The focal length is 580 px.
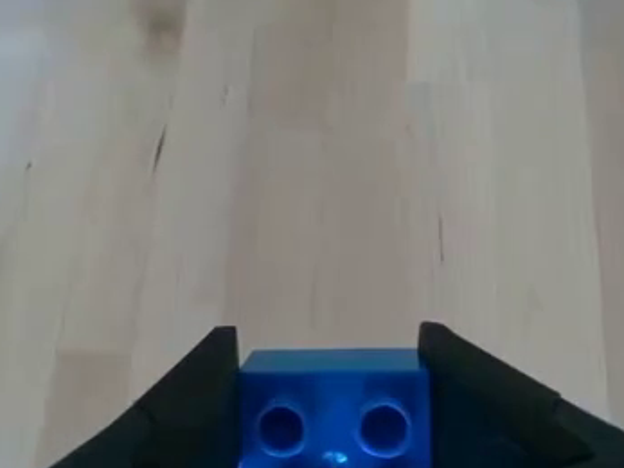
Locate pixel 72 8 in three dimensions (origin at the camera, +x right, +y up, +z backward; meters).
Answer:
(-0.167, 0.157, -0.399)

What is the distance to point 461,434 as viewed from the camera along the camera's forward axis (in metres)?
0.081

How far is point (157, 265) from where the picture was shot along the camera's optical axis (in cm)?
32.6

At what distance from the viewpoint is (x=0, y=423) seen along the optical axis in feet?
1.006

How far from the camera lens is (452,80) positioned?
0.339 meters

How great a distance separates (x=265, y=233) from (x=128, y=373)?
0.107 meters

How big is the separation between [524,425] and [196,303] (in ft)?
0.861

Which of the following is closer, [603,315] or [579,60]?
[603,315]

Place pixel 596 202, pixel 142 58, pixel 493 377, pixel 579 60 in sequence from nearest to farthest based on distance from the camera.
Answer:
1. pixel 493 377
2. pixel 596 202
3. pixel 579 60
4. pixel 142 58

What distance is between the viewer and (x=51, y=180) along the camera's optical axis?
0.355m

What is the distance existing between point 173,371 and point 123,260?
262 mm

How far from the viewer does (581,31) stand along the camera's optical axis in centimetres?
33.8

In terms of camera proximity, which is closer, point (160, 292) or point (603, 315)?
point (603, 315)

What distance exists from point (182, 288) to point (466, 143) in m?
0.175

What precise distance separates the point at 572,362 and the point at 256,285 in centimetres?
16.0

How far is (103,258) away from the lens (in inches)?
13.08

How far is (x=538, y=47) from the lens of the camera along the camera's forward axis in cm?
33.9

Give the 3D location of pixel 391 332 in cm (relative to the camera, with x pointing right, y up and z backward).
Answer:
(3.9, -5.0, -29.6)

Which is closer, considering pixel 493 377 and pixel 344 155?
pixel 493 377

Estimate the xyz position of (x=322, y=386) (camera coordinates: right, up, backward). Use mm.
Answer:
(2, -25, -95)

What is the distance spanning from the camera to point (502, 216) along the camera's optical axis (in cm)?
30.8

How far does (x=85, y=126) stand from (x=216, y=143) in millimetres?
91

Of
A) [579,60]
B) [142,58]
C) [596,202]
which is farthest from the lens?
[142,58]
